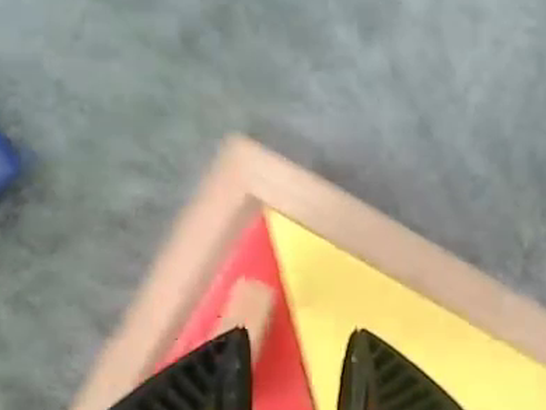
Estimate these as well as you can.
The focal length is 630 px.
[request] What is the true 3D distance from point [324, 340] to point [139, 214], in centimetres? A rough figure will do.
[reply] 5 centimeters
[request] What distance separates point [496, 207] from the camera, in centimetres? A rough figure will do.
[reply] 14 centimeters
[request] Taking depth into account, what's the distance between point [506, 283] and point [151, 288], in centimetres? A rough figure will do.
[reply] 8 centimeters
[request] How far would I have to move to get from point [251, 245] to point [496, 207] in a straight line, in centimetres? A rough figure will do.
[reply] 6 centimeters
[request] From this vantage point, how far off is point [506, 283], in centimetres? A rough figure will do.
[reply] 15 centimeters
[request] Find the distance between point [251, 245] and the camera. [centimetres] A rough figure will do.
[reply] 14 centimeters
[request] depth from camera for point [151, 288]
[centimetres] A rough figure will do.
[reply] 14 centimeters
